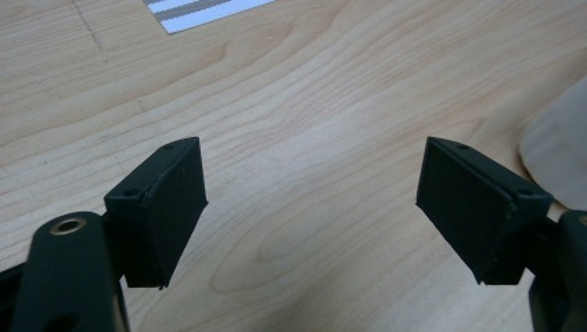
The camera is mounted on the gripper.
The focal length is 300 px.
From the lens, the surface at <572, 89> is about 14.0cm away.
Along the camera's viewing axis, the surface at <157, 159> is 8.7cm out.
Judging by eye, the surface at <186, 275> is 12.2cm from the camera.
The camera's distance to the surface at <21, 119> is greater than its distance to the surface at <486, 256> by 7.6cm.
Measured from the camera, the closer of the surface at <461, 67> and the surface at <454, 174> is the surface at <454, 174>.
